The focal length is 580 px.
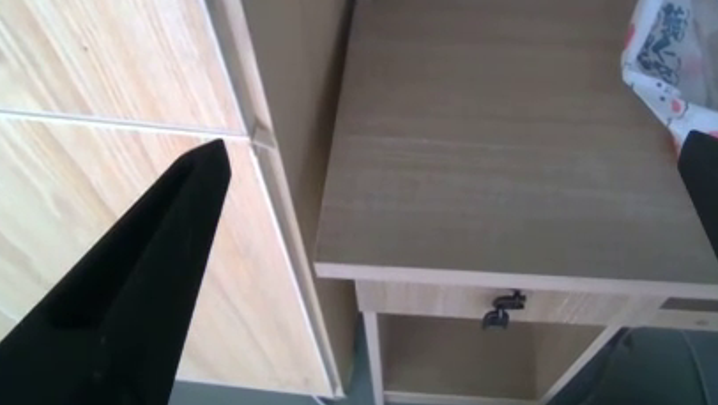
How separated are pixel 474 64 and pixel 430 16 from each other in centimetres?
8.4

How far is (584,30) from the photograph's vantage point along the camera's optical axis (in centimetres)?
62.2

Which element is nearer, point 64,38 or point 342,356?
point 64,38

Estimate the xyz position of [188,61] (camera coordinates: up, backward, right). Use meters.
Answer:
(0.085, -0.356, -0.102)

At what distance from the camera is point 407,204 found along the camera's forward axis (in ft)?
1.678

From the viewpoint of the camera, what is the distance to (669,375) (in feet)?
3.666

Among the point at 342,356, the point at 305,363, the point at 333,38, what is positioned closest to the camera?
the point at 333,38

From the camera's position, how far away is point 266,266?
0.603 meters

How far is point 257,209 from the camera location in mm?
503

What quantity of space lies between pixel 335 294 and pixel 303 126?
1.109 feet

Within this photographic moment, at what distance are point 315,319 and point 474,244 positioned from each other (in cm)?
31.4

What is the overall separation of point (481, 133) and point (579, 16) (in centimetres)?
20.9

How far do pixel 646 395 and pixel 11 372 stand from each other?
123.6 centimetres

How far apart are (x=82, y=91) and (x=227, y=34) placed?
0.404 ft

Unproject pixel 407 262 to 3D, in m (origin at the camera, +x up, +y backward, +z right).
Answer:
(-0.049, -0.481, 0.040)

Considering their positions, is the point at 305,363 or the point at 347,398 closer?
the point at 305,363

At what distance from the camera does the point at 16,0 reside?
337mm

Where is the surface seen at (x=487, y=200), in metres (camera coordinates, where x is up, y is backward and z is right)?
(0.001, -0.511, 0.113)

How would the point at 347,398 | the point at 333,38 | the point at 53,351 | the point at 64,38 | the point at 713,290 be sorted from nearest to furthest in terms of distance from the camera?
the point at 53,351, the point at 64,38, the point at 713,290, the point at 333,38, the point at 347,398

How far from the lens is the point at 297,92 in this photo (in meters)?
0.485

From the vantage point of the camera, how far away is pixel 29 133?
454 millimetres

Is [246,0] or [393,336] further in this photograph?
[393,336]

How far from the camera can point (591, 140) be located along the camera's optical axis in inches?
21.38
